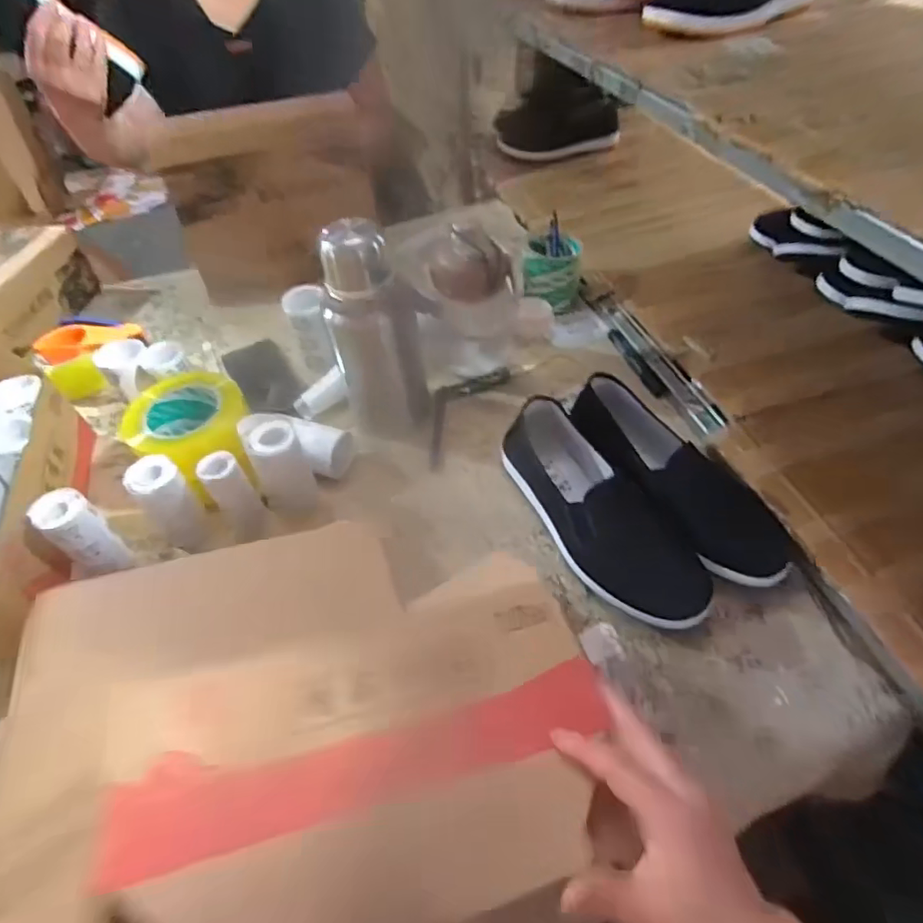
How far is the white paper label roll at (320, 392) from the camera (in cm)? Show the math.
Edges: (297, 415), (344, 375)
Real size parallel to the image plane ≈ 7.6 cm
Size in the image = sqrt((344 - 297)^2 + (415 - 375)^2) = 62 px
Focal length ≈ 550 px
Distance from the camera = focal length * real size / size in the image = 550 * 7.6 / 62 = 67.4 cm
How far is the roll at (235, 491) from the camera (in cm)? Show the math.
Edges: (208, 455), (261, 537)
Real size parallel to the image plane ≈ 9.8 cm
Size in the image = sqrt((261 - 208)^2 + (537 - 455)^2) = 98 px
Distance from the camera = focal length * real size / size in the image = 550 * 9.8 / 98 = 55.0 cm
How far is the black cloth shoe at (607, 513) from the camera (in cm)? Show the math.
Edges: (515, 419), (693, 627)
Real size parallel to the image plane ≈ 27.1 cm
Size in the image = sqrt((693 - 515)^2 + (627 - 419)^2) = 274 px
Distance from the camera = focal length * real size / size in the image = 550 * 27.1 / 274 = 54.4 cm
